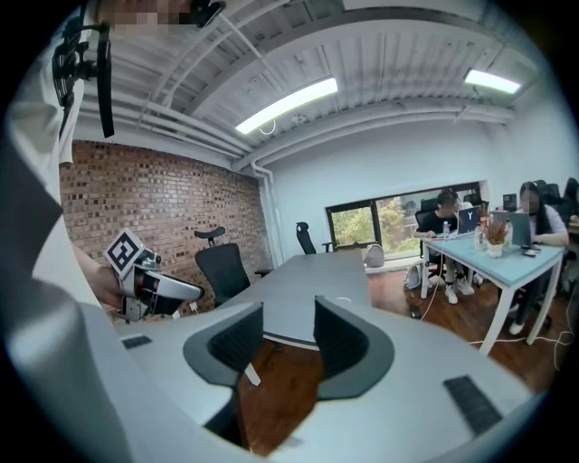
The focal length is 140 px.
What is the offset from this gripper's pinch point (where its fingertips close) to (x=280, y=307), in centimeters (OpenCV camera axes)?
(-3.9, 34.4, 53.8)

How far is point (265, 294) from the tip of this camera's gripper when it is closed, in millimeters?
807

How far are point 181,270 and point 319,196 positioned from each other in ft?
8.197

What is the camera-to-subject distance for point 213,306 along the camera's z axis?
1628 millimetres

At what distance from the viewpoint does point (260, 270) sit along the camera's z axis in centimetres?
144.6

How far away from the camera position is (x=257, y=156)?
84.75 inches

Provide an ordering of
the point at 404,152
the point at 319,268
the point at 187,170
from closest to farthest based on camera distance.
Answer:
the point at 319,268 < the point at 187,170 < the point at 404,152

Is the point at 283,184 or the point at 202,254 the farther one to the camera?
the point at 283,184

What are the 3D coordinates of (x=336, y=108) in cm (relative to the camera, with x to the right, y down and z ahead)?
(81.7, -210.7, 183.7)

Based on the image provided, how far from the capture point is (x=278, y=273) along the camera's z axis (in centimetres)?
116.3

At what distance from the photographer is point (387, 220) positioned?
2253 millimetres

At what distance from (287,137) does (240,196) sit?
1338 millimetres

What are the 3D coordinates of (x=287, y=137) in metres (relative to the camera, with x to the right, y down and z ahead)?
(-0.041, -1.492, 1.933)

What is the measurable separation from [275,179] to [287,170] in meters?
0.324

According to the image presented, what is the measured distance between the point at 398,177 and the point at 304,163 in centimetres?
180.1

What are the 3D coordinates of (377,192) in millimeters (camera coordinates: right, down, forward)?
(1581, -689, 2168)

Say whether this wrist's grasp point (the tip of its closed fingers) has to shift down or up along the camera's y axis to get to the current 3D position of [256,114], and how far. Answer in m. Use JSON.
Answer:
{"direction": "up", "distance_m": 1.279}

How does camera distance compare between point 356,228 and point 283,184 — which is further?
point 283,184

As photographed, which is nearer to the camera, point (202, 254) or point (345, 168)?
point (202, 254)

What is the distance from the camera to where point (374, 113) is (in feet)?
4.513

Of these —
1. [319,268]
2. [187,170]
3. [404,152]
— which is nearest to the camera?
[319,268]

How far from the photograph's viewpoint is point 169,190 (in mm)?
1333

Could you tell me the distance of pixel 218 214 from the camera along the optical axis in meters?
1.985

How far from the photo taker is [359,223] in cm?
250.1

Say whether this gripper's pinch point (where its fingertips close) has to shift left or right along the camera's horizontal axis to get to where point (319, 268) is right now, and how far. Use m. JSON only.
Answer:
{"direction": "right", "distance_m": 0.258}

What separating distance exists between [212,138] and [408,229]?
3.661 meters

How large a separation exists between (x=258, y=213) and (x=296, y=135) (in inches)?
67.33
